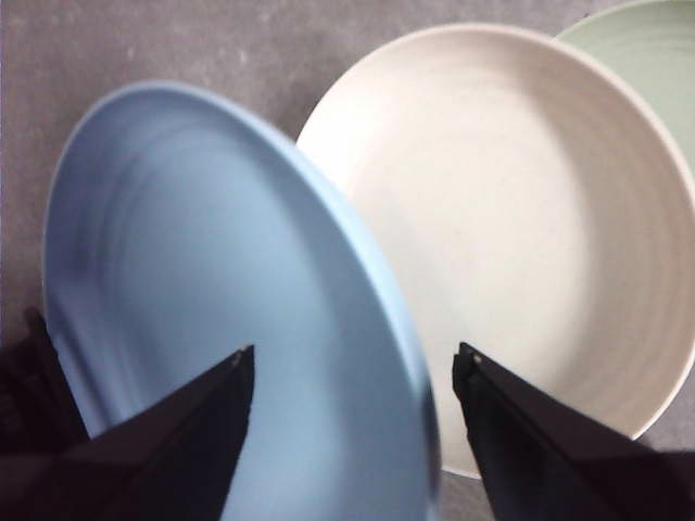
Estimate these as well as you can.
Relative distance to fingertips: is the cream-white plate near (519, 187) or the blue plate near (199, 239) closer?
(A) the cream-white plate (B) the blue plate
B
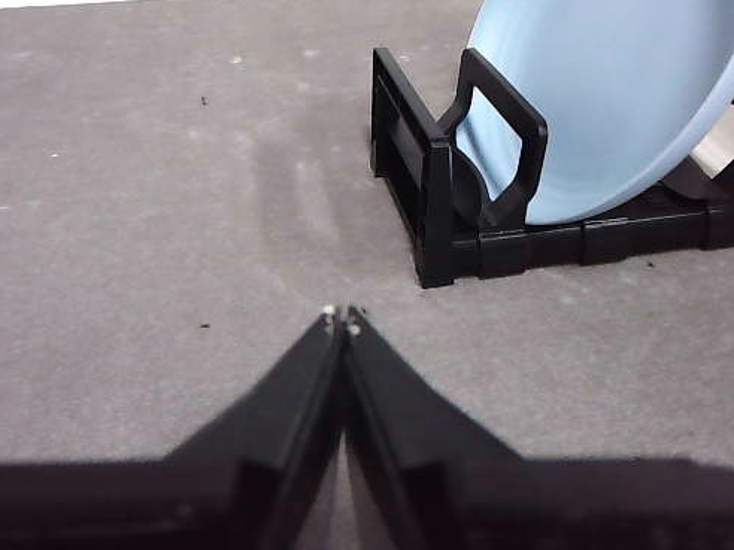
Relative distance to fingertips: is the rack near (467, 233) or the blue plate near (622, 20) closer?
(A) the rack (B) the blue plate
A
